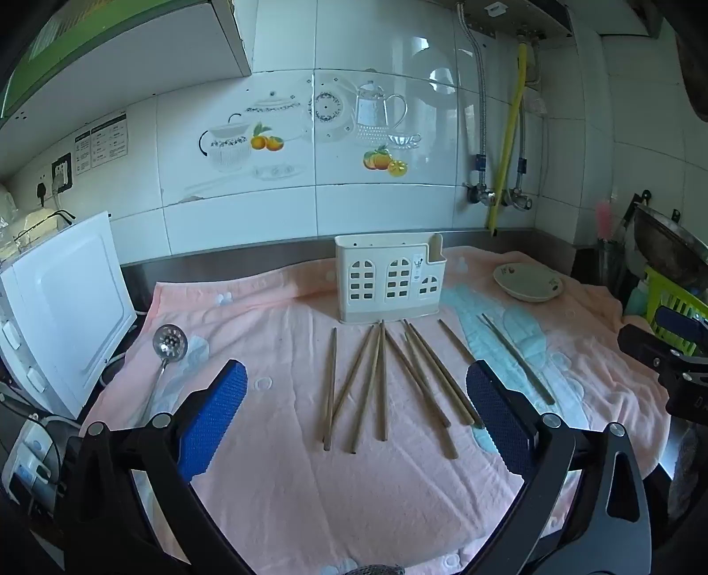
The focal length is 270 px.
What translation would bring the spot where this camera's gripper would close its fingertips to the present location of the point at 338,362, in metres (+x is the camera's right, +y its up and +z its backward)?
(-0.026, -0.077, -0.254)

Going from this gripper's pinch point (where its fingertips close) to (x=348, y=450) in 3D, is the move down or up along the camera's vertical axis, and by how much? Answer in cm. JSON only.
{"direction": "down", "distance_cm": 14.2}

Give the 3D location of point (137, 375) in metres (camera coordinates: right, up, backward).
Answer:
(-0.341, -0.139, -0.304)

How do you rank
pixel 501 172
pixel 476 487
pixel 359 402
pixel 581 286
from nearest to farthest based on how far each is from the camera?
pixel 476 487 < pixel 359 402 < pixel 581 286 < pixel 501 172

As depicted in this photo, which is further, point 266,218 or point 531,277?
point 531,277

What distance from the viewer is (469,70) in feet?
1.519

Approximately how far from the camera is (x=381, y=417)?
0.297m

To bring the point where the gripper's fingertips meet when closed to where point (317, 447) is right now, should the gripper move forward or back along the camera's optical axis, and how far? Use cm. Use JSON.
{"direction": "forward", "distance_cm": 12.7}

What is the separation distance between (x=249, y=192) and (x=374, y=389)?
424 mm

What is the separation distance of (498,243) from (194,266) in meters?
0.744

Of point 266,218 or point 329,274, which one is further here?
point 329,274

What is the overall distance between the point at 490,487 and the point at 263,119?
0.653 metres

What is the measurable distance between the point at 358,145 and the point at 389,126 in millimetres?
80

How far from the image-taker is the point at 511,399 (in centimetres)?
7.6

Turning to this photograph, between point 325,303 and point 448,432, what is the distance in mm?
345

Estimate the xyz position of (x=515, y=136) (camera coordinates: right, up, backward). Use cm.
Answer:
(40.5, 38.1, -53.1)

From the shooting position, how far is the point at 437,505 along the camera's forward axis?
189 mm

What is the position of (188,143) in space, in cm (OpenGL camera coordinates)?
(-32.9, 27.7, -40.4)

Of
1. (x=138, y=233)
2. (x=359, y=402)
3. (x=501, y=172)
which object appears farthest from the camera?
(x=501, y=172)

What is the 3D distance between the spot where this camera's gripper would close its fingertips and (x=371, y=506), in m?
0.185

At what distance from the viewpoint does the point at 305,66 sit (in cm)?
39.7

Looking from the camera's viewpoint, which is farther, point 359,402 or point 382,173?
point 382,173

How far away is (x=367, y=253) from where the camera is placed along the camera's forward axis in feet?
1.383

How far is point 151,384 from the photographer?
30.7 centimetres

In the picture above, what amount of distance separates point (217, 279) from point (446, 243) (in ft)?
1.714

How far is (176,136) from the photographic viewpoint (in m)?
0.388

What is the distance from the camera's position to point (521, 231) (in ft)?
2.201
